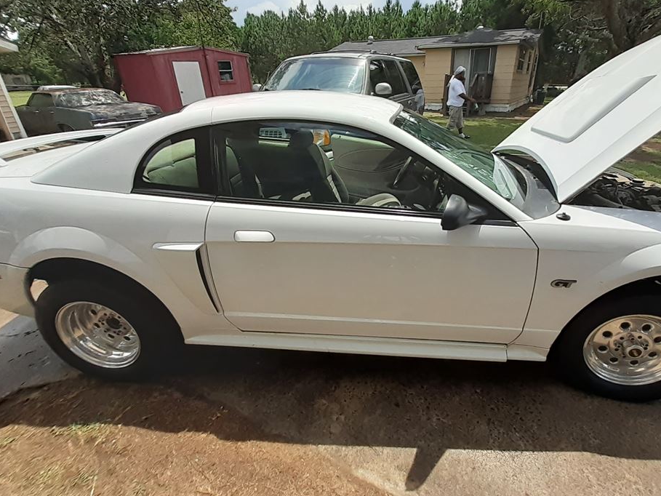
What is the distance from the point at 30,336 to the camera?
10.3 feet

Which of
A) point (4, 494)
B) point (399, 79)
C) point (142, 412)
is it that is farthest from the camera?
point (399, 79)

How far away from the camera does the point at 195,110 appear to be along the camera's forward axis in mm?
2241

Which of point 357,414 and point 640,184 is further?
point 640,184

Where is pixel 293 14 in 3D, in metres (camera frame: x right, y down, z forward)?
(-2.66, -17.50, 31.01)

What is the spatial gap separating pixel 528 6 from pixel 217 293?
24.0m

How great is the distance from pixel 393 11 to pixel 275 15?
30.9 ft

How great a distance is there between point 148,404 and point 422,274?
1.74m

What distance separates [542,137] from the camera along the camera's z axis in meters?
2.67

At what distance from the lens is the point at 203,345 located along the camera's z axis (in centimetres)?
275

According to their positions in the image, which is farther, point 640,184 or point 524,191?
point 640,184

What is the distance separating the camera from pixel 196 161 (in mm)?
2187

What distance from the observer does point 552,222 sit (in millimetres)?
1882

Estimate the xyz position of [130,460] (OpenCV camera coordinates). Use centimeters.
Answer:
(-98, 105, 213)

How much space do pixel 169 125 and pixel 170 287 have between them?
848mm

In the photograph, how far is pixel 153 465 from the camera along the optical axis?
2.09 m

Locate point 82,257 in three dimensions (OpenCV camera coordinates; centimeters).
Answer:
(-128, 5, 226)

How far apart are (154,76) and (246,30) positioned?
61.4 feet

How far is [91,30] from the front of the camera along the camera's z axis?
16.5 meters

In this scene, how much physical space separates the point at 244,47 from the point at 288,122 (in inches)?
1309

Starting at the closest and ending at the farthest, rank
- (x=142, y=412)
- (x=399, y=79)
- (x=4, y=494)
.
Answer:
(x=4, y=494), (x=142, y=412), (x=399, y=79)

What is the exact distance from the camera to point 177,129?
2.20 m
